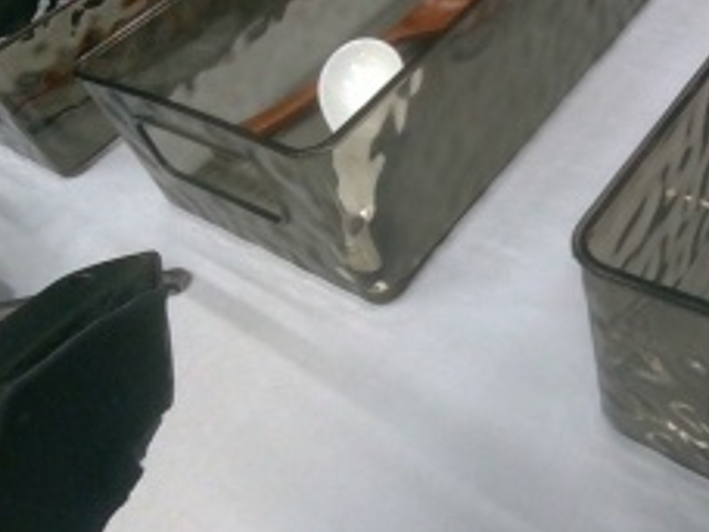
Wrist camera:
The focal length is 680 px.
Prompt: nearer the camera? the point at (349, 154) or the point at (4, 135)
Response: point at (349, 154)

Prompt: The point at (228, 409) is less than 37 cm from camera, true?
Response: yes

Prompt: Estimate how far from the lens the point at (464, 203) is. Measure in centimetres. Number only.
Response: 26.1

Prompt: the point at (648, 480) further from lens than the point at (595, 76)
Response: no

